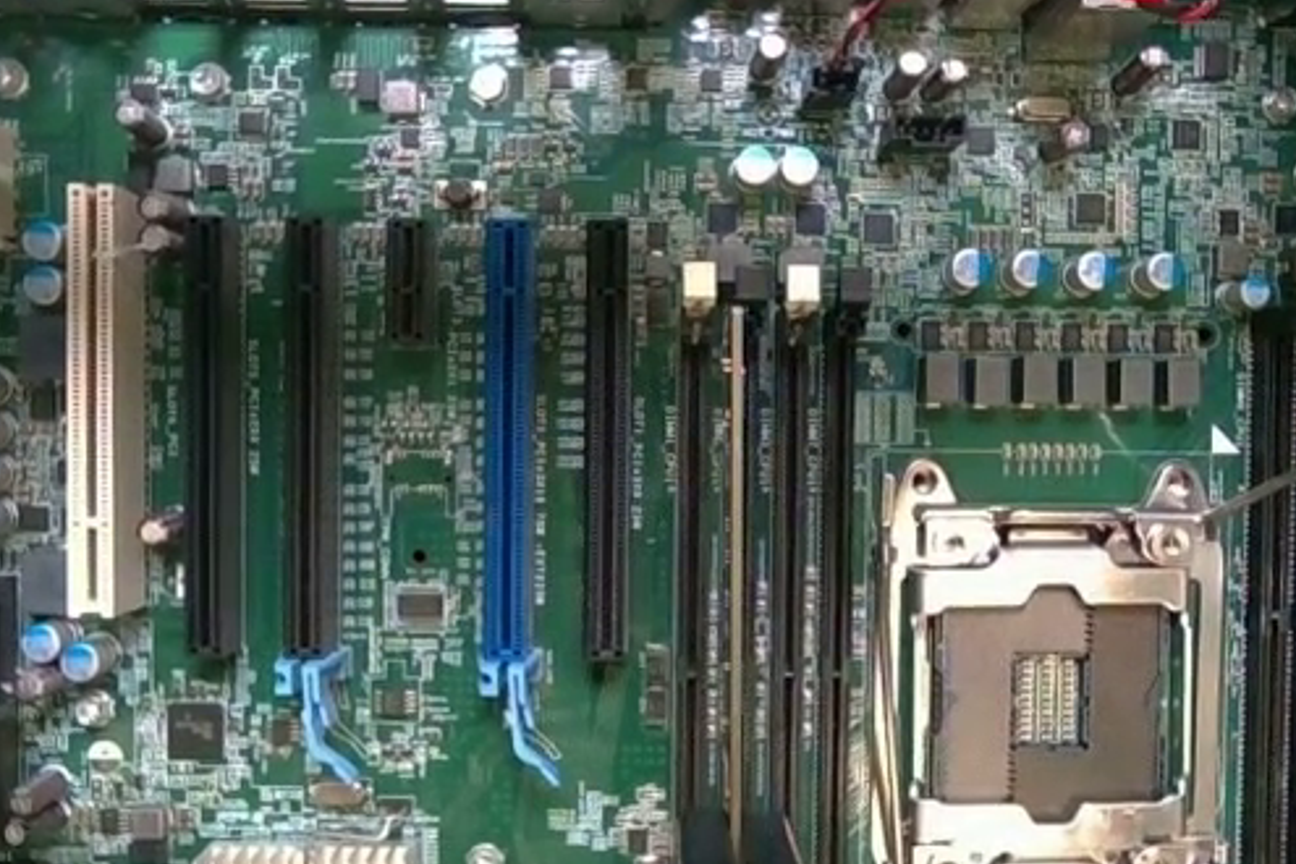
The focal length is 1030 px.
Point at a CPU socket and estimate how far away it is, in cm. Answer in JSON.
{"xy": [1045, 658], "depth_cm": 22.4}
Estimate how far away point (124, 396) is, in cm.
21.0
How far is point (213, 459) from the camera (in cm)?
21.3
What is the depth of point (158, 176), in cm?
21.6
